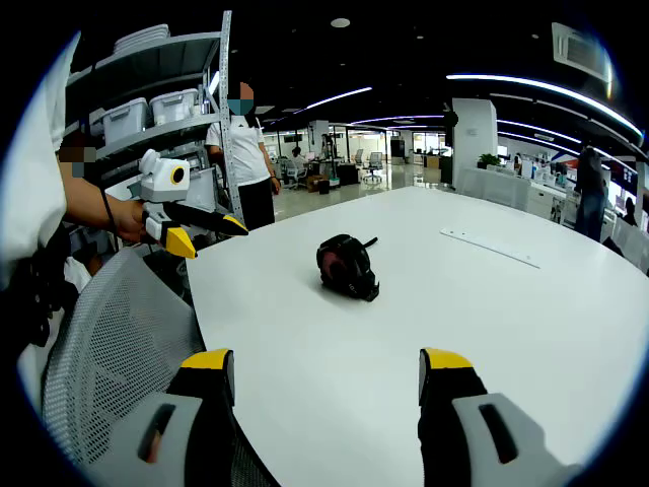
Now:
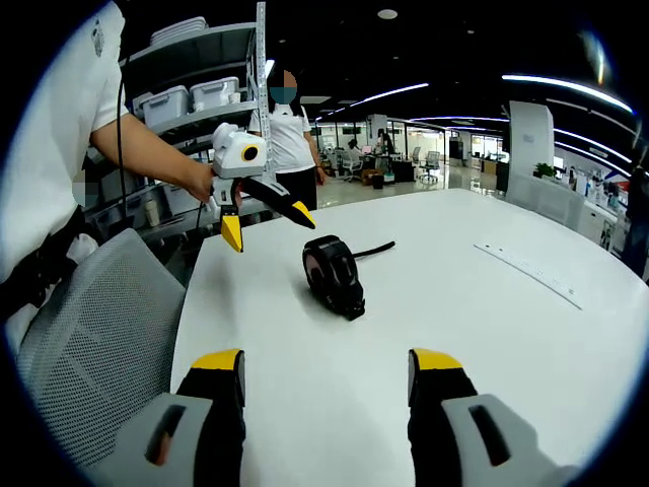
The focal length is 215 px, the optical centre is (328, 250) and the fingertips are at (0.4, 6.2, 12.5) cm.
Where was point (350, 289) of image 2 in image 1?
[366, 277]
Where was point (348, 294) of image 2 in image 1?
[367, 280]
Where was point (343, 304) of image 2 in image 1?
[363, 290]
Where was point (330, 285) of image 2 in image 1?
[351, 275]
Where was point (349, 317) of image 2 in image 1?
[369, 300]
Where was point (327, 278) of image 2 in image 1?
[349, 269]
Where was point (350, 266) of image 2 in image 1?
[366, 257]
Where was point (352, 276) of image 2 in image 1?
[367, 265]
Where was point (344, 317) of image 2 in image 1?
[365, 300]
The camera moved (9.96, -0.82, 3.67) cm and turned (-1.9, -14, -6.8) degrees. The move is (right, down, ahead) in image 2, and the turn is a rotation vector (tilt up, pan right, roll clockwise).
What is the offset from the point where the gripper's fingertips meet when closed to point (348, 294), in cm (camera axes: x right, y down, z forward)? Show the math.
In image 1: (367, 280)
Lens distortion: small
With the camera's turn undone = (367, 280) rotated by (1.9, 14, 6.8) degrees = (421, 283)
Disparity in x = 421 - 348 = 73 px
Pixels from centre = 421 - 328 = 93 px
Depth = (focal length * move right - pixels from centre * move ahead) / disparity = (215 * 9.96 - 93 * 3.67) / 73 = (2141.4 - 341.31) / 73 = 1800.09 / 73 = 24.7 cm
Right of the camera ≈ 2.4 cm
Down from the camera ≈ 5.2 cm
Offset = (right, down, depth) - fingertips = (2.4, 5.2, 24.7) - (0.4, 6.2, 12.5) = (2.0, -1.0, 12.2) cm
Is that point where the fingertips would close? no
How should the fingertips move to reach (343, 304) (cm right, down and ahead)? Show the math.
In image 1: (363, 290)
Lens distortion: small
With the camera's turn undone = (363, 290) rotated by (1.9, 14, 6.8) degrees = (415, 293)
Disparity in x = 415 - 343 = 72 px
Pixels from centre = 415 - 328 = 87 px
Depth = (focal length * move right - pixels from centre * move ahead) / disparity = (215 * 9.96 - 87 * 3.67) / 72 = (2141.4 - 319.29) / 72 = 1822.11 / 72 = 25.3 cm
Right of the camera ≈ 1.8 cm
Down from the camera ≈ 6.6 cm
Offset = (right, down, depth) - fingertips = (1.8, 6.6, 25.3) - (0.4, 6.2, 12.5) = (1.4, 0.4, 12.8) cm
Is that point where the fingertips would close? no
